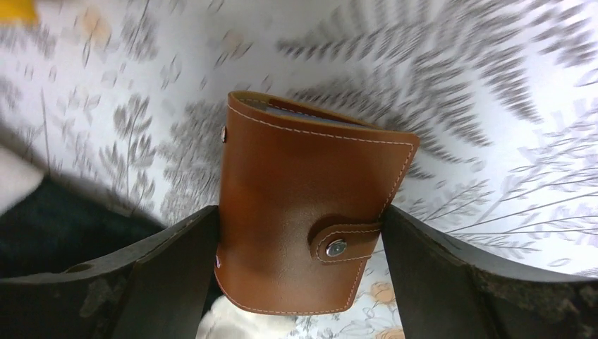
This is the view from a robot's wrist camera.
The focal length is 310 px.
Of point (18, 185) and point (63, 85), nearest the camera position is point (63, 85).
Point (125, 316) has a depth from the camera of 6.9 cm.
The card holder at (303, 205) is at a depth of 11.5 cm.
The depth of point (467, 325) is 7.0 cm.
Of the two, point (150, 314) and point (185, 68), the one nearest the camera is point (150, 314).
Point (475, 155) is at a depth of 12.5 cm.
